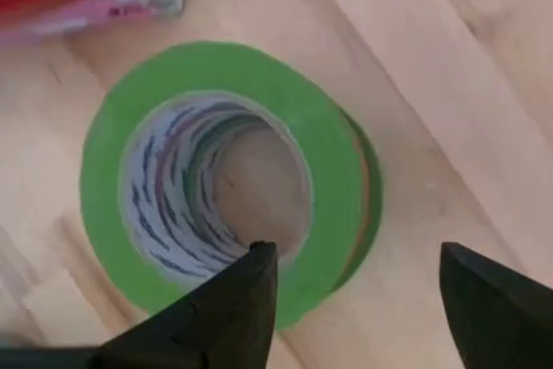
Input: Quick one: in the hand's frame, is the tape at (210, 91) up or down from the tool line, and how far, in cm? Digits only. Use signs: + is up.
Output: 3.5
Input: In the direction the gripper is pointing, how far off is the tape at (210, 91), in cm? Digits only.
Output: 7.1
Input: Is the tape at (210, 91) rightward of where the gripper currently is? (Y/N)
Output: N
